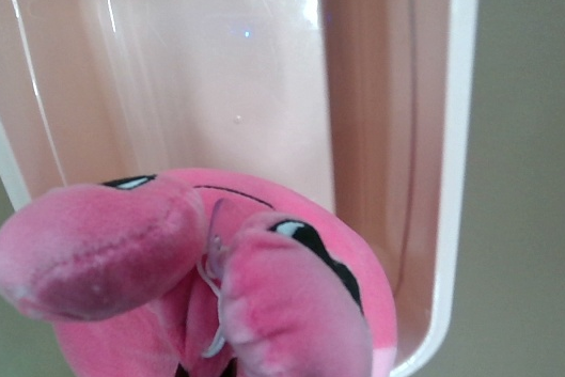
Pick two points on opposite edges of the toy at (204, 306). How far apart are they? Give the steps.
Actual size: about 15.0 cm
Edge pixels: (55, 330), (385, 278)
Apparent size = sqrt((385 - 55)^2 + (330 - 278)^2) = 334 px
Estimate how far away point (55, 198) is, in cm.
11.6
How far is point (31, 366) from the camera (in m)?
0.466
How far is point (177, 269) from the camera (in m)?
0.121
